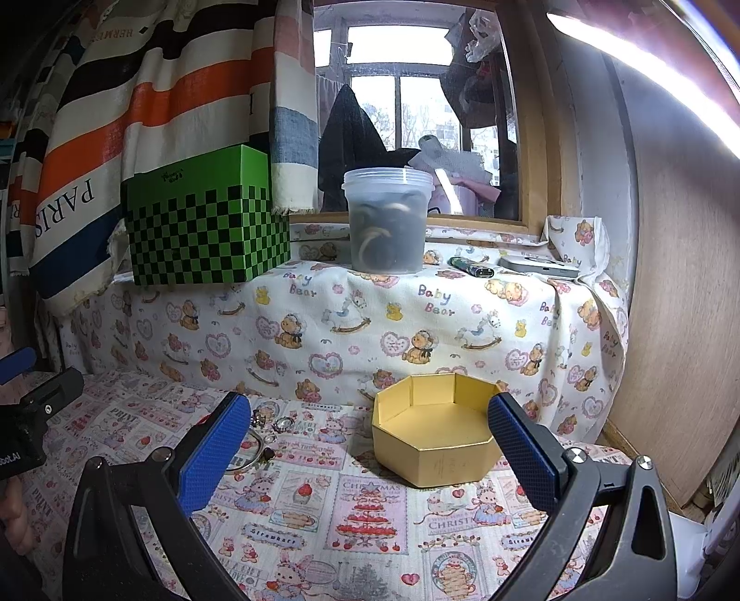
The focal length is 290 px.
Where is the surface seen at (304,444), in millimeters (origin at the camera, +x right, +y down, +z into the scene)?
(-61, 123, 237)

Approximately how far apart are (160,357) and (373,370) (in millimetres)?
291

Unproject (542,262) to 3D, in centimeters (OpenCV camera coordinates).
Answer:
(20.5, -5.9, 29.1)

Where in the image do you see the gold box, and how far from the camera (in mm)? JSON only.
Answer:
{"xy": [434, 434], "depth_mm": 246}

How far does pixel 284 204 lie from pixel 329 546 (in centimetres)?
31.0

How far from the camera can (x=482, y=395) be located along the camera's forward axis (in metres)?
0.266

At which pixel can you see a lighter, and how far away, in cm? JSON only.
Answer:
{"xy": [471, 267], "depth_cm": 28.2}

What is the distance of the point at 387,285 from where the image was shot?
26.1cm

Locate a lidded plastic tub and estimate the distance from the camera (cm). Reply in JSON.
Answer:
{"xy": [387, 217], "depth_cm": 26.2}

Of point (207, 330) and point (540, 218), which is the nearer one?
point (207, 330)

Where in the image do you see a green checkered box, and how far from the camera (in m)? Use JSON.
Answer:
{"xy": [208, 226], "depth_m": 0.233}

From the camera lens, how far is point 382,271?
0.279m

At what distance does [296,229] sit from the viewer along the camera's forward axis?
1.209 feet

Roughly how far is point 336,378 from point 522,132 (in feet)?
1.515

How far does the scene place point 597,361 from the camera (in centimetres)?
26.6

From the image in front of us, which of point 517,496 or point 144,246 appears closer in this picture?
point 517,496

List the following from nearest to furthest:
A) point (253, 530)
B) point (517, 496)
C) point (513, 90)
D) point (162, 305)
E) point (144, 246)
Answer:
point (253, 530) < point (517, 496) < point (144, 246) < point (162, 305) < point (513, 90)

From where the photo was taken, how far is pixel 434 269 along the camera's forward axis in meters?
0.299

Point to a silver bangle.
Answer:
(251, 455)

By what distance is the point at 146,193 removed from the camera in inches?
8.70

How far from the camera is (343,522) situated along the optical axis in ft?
0.516

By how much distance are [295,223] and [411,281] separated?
202 millimetres
